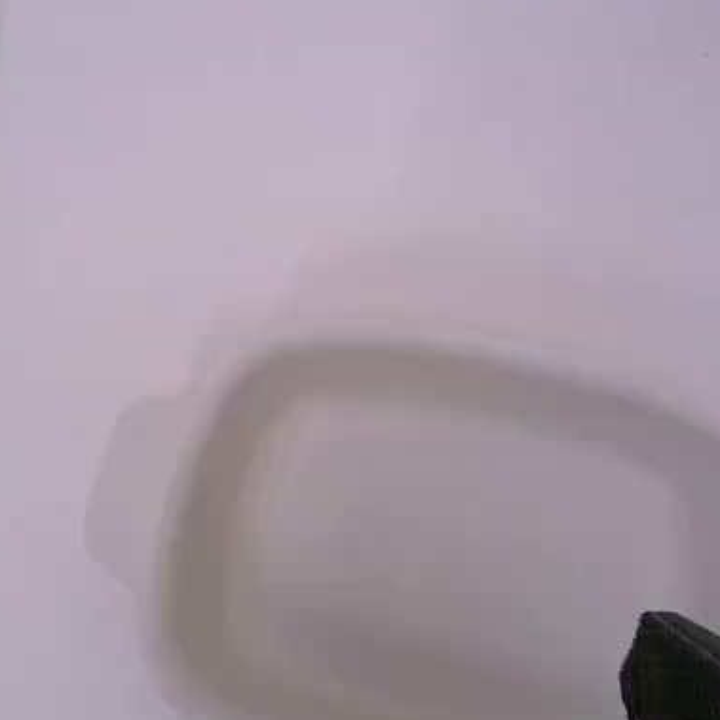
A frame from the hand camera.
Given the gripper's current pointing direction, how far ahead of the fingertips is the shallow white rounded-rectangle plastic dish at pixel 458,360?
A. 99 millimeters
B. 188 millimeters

B

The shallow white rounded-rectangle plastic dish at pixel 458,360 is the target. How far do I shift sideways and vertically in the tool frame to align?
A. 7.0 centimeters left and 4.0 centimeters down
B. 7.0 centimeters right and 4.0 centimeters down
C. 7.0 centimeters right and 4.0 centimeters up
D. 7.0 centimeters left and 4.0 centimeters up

B

